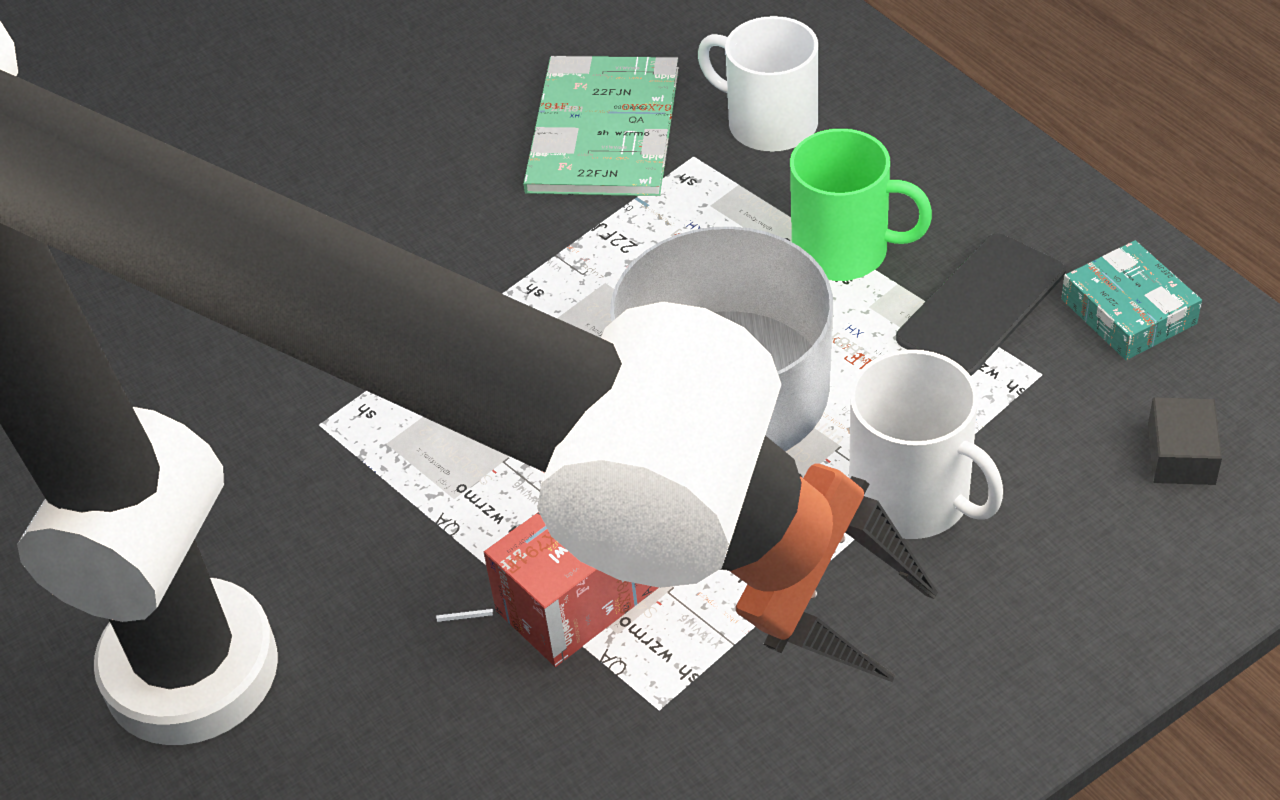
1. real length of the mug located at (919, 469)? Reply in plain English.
I make the mug located at (919, 469) about 0.14 m.
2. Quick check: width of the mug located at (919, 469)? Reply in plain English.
About 0.10 m.
